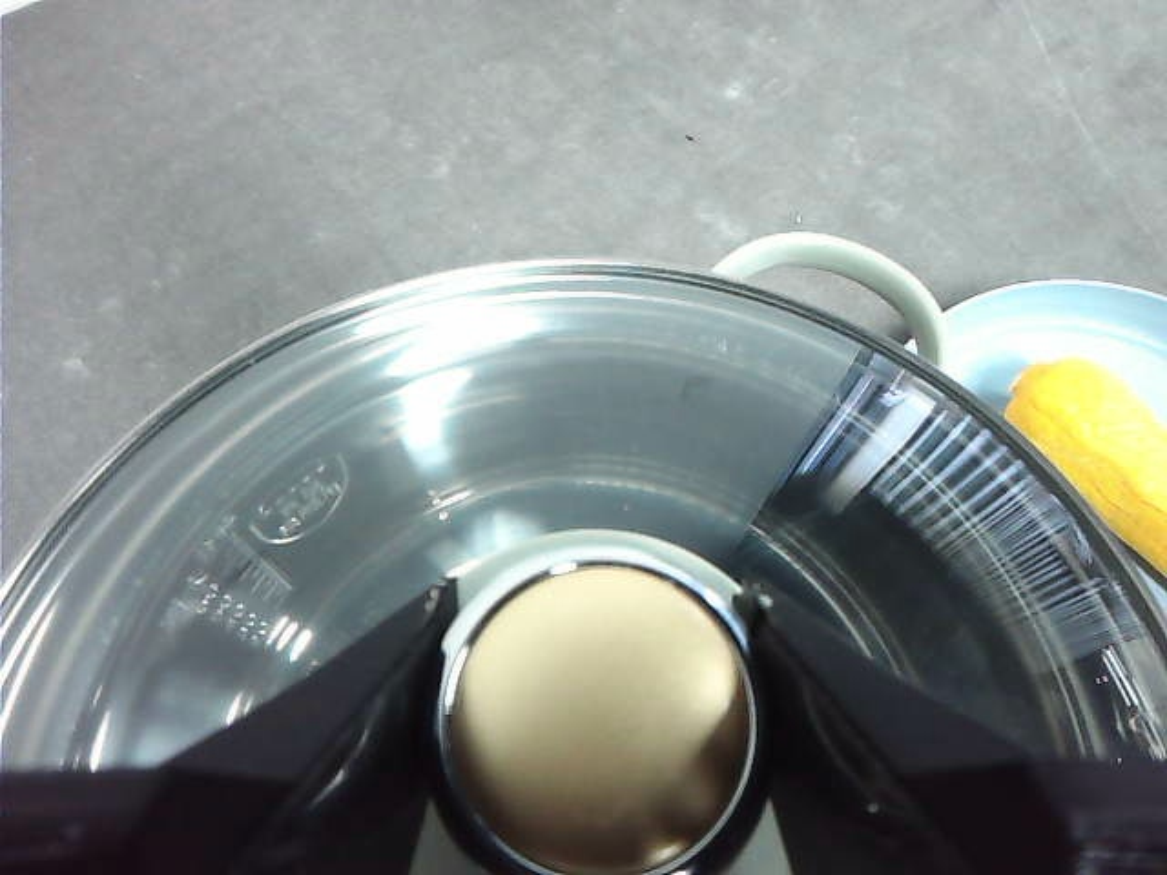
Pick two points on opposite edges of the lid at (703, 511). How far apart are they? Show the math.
Real size ≈ 21.5 cm
Opposite edges: (60, 518), (1083, 508)
Apparent size = sqrt((1083 - 60)^2 + (518 - 508)^2) = 1023 px
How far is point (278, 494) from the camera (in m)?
0.20
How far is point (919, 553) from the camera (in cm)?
20.2
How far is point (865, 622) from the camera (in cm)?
22.0
